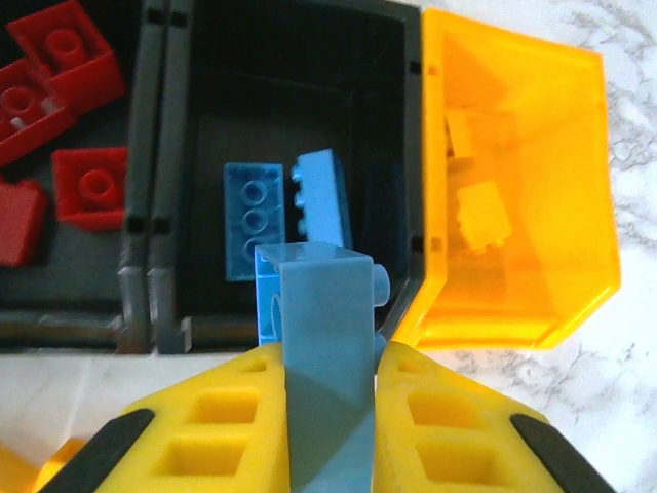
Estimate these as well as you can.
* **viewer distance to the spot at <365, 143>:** 25 cm.
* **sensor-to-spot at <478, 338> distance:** 24 cm.
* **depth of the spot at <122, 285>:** 16 cm.
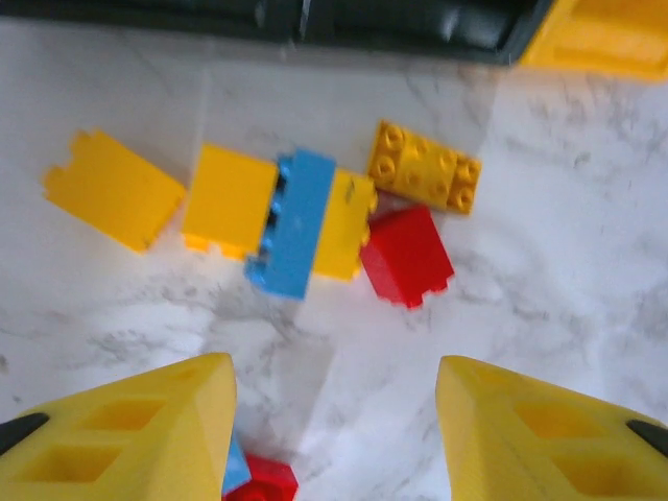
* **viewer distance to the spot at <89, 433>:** 6 cm.
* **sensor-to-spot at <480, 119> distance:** 24 cm.
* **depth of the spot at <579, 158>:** 27 cm.
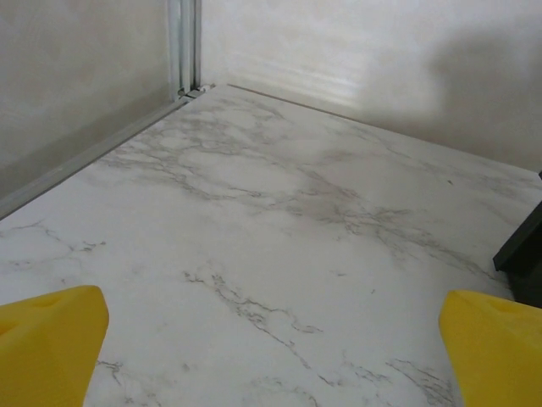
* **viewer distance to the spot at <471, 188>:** 36 cm.
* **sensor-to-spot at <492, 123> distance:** 42 cm.
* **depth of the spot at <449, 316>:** 9 cm.
